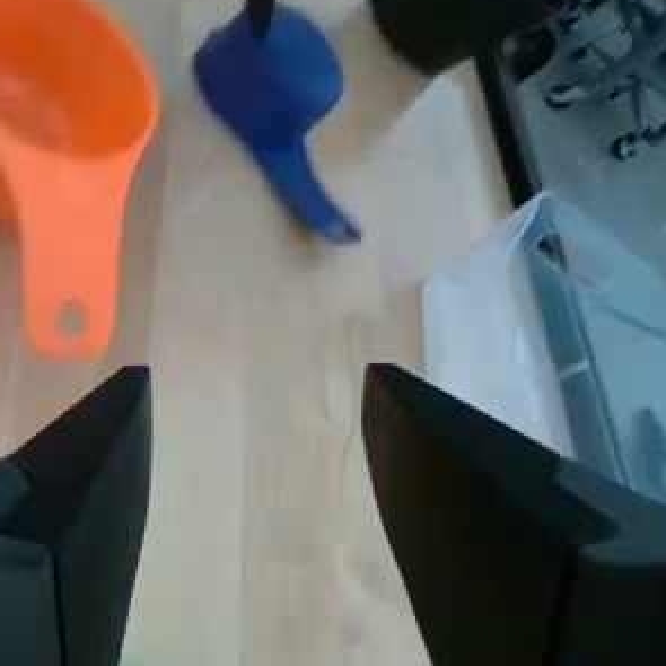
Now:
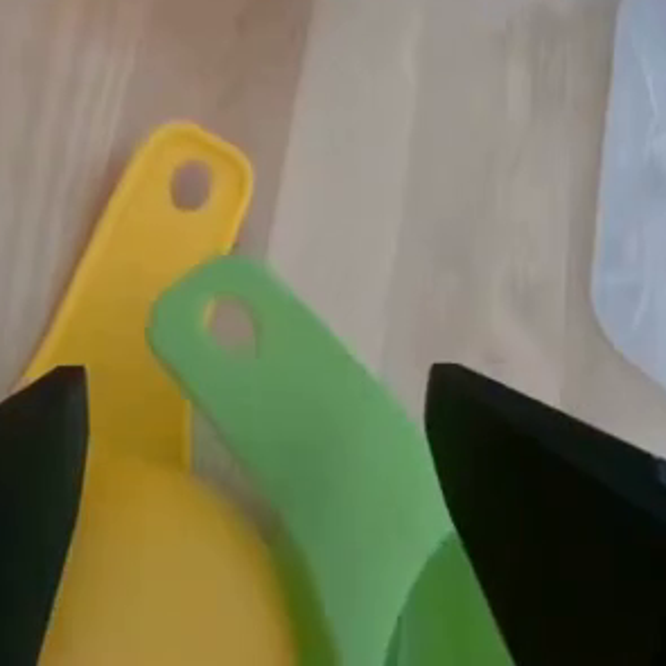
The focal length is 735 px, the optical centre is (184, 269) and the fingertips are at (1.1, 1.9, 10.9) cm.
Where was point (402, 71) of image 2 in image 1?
[229, 404]
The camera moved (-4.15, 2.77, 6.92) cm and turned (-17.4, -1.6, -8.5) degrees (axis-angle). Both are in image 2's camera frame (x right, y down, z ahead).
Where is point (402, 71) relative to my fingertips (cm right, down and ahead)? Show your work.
Same point in image 1: (229, 404)
Lens distortion: small
With the camera's turn undone = (229, 404) rotated by (17.4, 1.6, 8.5) degrees = (245, 186)
Shift in x = 245 - 402 = -157 px
Pixels from centre = 245 - 184 = 61 px
Depth = (focal length * move right - pixels from centre * move ahead) / shift = (735 * (-4.15) - 61 * 6.92) / (-157) = (-3050.25 - 422.12) / (-157) = -3472.37 / (-157) = 22.1 cm
Right of the camera = (x - centre x) * depth / focal length = (402 - 184) * 22.1 / 735 = 6.6 cm
Down from the camera = (y - centre y) * depth / focal length = (71 - 269) * 22.1 / 735 = -6.0 cm
Offset = (right, down, depth) - fingertips = (6.6, -6.0, 22.1) - (1.1, 1.9, 10.9) = (5.5, -7.9, 11.2) cm
Would the fingertips close on that exact spot? no
